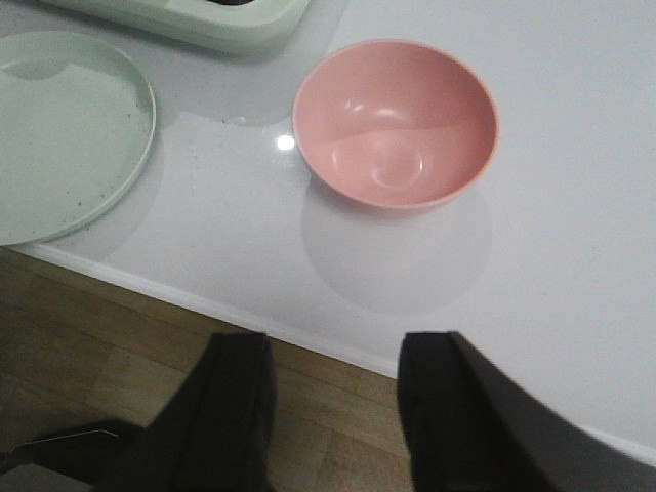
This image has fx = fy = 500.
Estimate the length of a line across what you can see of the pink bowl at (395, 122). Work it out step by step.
Physical size ≈ 13.1 cm
Opposite edges: (293, 125), (496, 125)
Size in the image = 496 − 293 = 203 px
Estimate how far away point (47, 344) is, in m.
1.11
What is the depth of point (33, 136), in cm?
38.1
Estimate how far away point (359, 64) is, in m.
0.35
